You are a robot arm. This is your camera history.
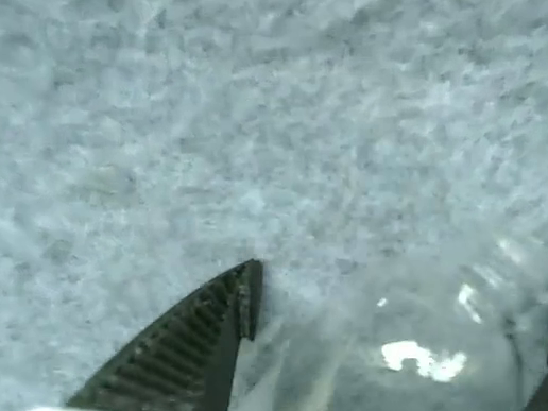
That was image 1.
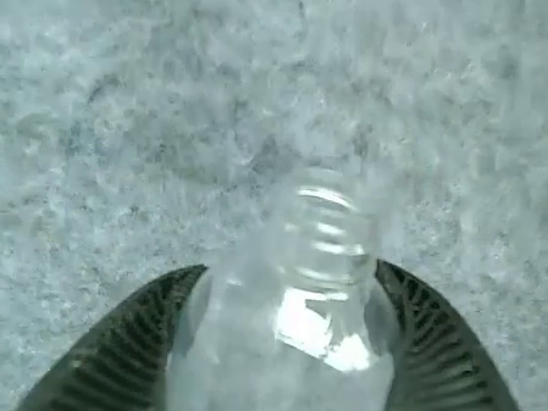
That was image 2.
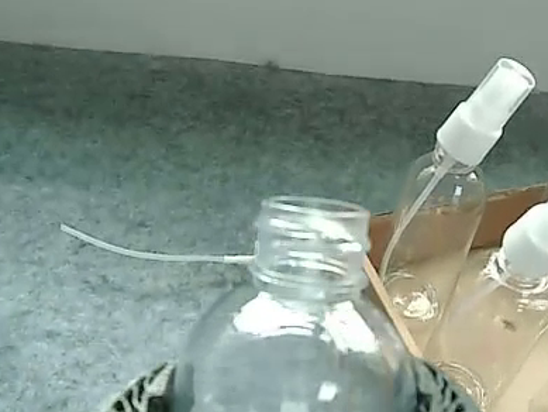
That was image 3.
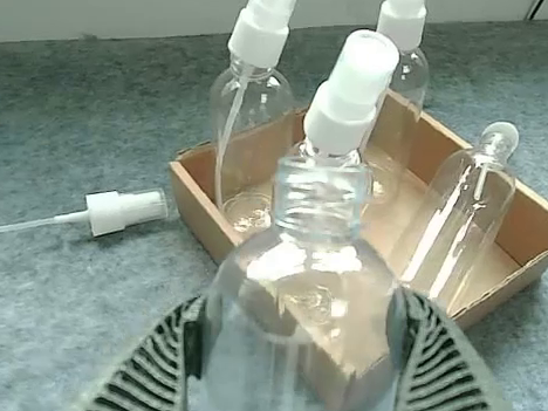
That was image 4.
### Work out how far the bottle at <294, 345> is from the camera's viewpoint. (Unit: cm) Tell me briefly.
About 10.7 cm from the camera.

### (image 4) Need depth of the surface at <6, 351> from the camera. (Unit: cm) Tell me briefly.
Its depth is about 25.1 cm.

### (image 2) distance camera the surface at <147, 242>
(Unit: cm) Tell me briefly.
The surface at <147, 242> sits about 16.8 cm away.

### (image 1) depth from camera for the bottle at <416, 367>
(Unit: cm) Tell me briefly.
Depth: 11.2 cm.

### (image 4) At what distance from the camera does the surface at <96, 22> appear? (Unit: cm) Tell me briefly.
Depth: 45.1 cm.

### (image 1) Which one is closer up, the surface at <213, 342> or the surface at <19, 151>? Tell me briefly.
The surface at <213, 342> is nearer.

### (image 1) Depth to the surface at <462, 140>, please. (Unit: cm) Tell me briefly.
Somewhere near 9.5 cm.

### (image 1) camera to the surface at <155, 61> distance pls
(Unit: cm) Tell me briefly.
Maybe 10.4 cm.

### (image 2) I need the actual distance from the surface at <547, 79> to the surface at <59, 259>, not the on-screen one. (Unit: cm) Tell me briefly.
Somewhere around 16.6 cm.

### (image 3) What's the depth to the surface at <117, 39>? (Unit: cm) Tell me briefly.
The camera is 52.3 cm from the surface at <117, 39>.

